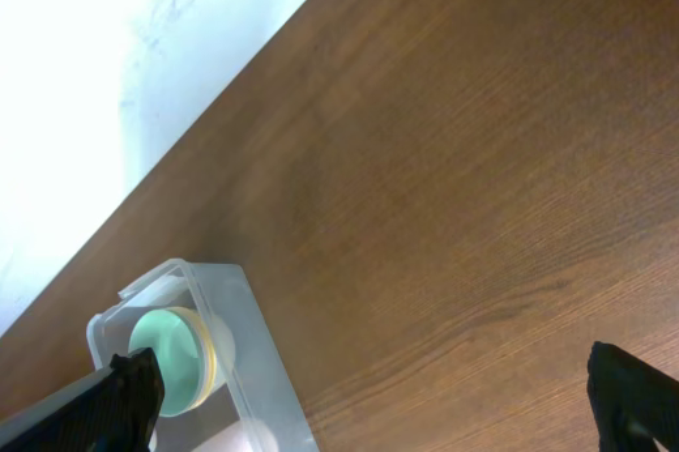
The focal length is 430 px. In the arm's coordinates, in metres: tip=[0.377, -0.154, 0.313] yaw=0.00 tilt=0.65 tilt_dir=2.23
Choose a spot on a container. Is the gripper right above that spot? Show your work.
Container: at (253, 408)
Spot straight below the gripper: (516, 278)
Gap right in the image: about -0.247 m
Gap up in the image: about -0.136 m
Image right, in the arm's axes = (cos(yaw), sin(yaw)) = (cos(0.00), sin(0.00)) = (1.000, 0.000)
Image up, in the arm's axes = (-sin(yaw), cos(yaw)) = (0.000, 1.000)
Move = gap right * image right + gap up * image up = -0.247 * (1.000, 0.000) + (-0.136) * (0.000, 1.000) = (-0.247, -0.136) m
Goal = tip + move = (0.377, -0.154) + (-0.247, -0.136) = (0.130, -0.290) m
Length of the move = sqrt((-0.247)^2 + (-0.136)^2) = 0.282 m
Lined up (within 0.02 m)? 0.282 >= 0.02, so no
